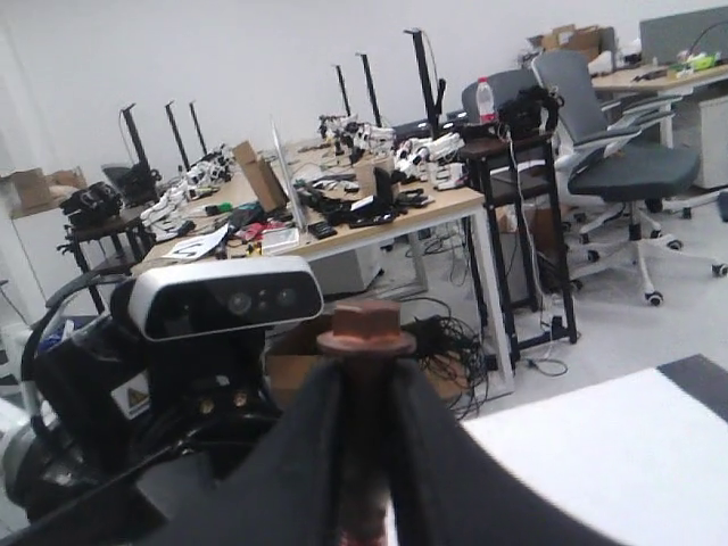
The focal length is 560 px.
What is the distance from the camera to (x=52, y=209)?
320.4 cm

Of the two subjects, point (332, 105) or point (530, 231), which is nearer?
point (530, 231)

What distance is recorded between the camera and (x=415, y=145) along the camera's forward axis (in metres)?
2.056

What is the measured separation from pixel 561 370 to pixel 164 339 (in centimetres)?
206.7

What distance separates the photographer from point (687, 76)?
3.053 m

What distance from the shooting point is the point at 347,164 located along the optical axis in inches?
119.96

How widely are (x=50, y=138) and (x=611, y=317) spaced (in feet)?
12.541

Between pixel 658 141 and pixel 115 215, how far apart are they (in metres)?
2.889

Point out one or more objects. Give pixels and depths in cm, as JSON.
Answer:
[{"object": "bolt", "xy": [364, 330], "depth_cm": 11.1}]

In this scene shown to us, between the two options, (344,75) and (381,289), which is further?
(344,75)

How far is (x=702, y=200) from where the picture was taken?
317.2 centimetres

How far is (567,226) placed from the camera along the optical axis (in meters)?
3.247

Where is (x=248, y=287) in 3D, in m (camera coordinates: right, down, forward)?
(-0.048, 0.016, 0.232)

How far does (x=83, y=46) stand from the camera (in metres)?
3.863

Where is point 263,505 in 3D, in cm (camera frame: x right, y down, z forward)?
(-1.2, 3.1, 6.7)

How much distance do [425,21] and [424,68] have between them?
7.470 ft

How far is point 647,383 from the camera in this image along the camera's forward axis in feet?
2.446

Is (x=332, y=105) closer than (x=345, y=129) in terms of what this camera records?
No
